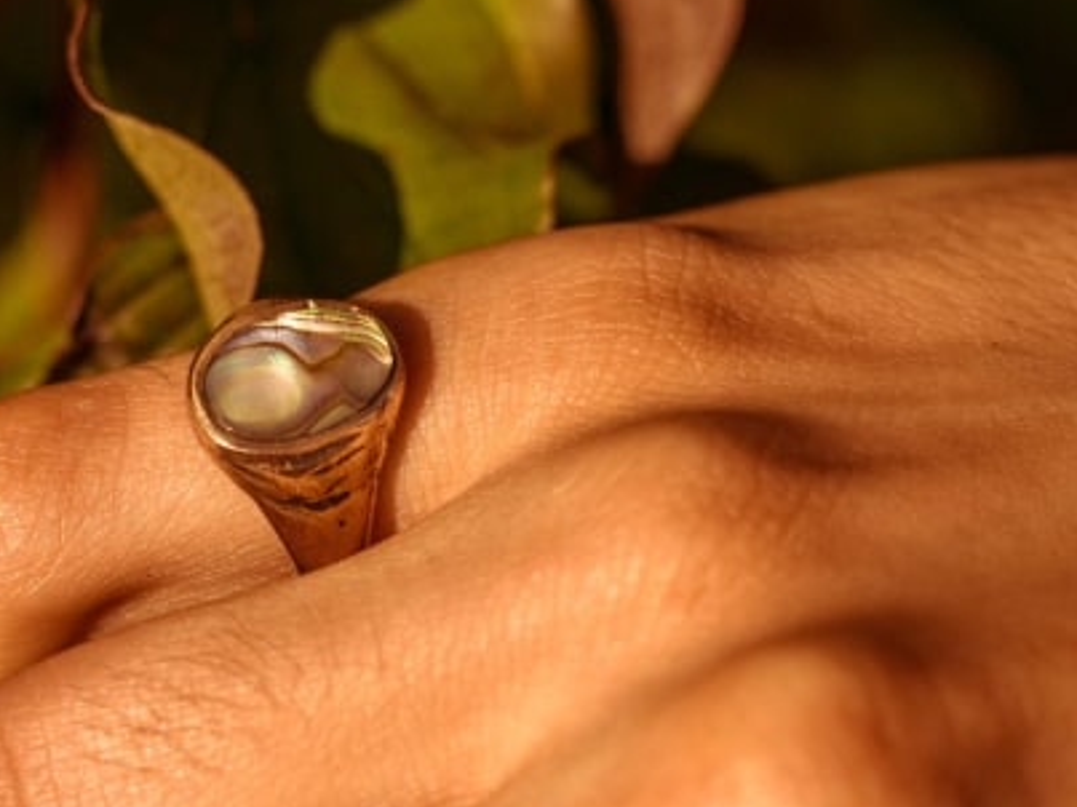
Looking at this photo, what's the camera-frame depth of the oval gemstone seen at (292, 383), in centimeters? About 22.3 cm.
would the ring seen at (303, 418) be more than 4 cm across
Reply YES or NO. NO.
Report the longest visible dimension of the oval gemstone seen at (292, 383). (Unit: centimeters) About 1.2 cm.
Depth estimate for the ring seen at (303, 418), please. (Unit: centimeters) About 22.2 cm.
